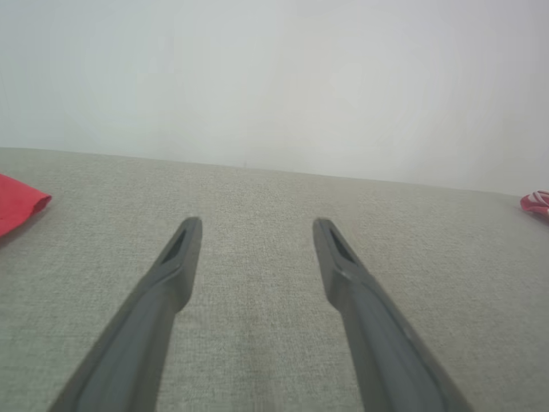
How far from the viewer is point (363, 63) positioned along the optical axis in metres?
0.525

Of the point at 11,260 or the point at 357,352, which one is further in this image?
the point at 11,260

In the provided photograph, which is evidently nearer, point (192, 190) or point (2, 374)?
point (2, 374)

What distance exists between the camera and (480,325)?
0.683ft

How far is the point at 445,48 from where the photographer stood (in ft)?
1.778

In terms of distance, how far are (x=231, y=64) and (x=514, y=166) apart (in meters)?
0.718

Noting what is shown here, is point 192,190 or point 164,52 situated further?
point 164,52

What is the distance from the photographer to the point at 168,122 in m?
0.502

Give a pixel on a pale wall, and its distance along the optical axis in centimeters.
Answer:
[247, 75], 49.2 centimeters

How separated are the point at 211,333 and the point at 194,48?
1.502ft

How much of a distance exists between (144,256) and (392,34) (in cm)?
55.1

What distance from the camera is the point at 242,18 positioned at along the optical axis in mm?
449

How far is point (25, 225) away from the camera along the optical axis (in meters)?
0.195

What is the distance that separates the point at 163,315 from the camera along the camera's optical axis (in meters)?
0.070

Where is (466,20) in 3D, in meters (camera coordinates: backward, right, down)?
(-0.525, 0.342, -0.331)

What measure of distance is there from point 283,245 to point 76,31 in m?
0.471

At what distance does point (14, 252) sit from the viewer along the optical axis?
171mm

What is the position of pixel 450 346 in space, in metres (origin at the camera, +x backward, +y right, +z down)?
(-0.186, 0.116, 0.093)
